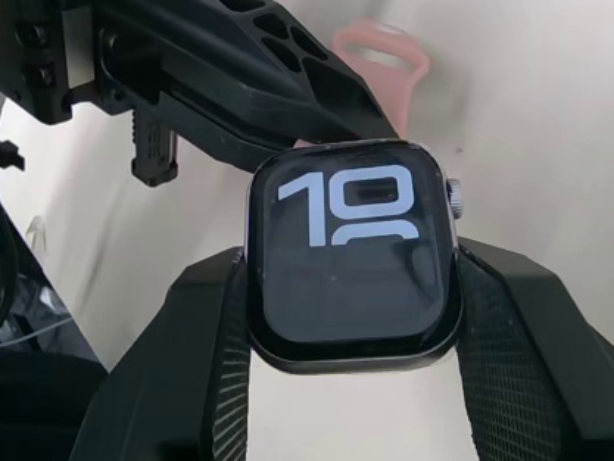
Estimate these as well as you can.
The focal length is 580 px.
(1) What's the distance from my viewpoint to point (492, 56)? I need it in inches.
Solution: Measured from the camera, point (492, 56) is 6.7 inches away.
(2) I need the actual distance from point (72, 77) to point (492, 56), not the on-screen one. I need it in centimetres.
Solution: The estimated distance from point (492, 56) to point (72, 77) is 11.9 centimetres.
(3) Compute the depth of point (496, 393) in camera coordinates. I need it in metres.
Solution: Point (496, 393) lies at roughly 0.081 metres from the camera.
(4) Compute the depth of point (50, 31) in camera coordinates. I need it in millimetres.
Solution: From where the picture was taken, point (50, 31) is about 112 millimetres away.
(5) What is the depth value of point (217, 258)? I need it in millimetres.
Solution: Point (217, 258) sits 97 millimetres from the camera.
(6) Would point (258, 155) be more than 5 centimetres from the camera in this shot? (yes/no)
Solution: Yes
